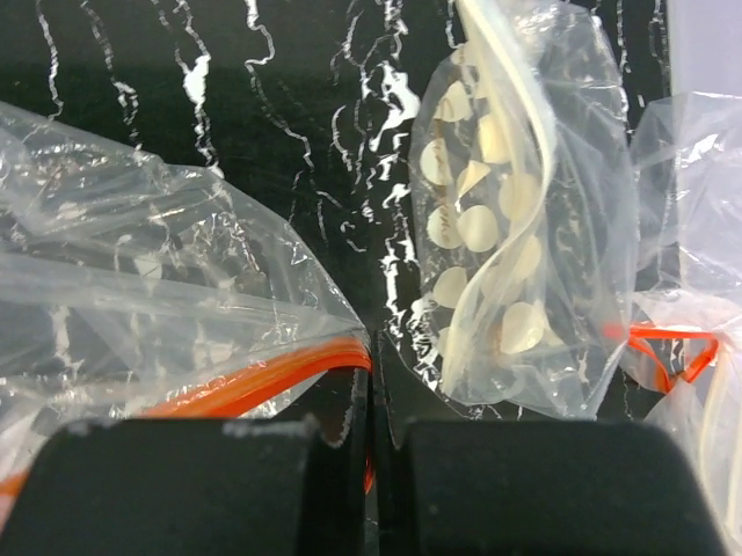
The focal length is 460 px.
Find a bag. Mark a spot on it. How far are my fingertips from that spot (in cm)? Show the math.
Where the fingertips would meet: pixel (370, 342), depth ≈ 14.9 cm
Bag: pixel (524, 196), depth ≈ 25.4 cm
Forward = object depth − fingertip depth = 25.4 − 14.9 = 10.5 cm
Right of the fingertips ≈ 8.5 cm
Down from the fingertips ≈ -6.8 cm
Straight-line distance = √(forward² + right² + down²) = √(10.5² + 8.5² + (-6.8)²) = 15.1 cm
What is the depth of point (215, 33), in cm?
25.7
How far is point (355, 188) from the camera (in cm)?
29.1
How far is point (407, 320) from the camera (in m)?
0.309
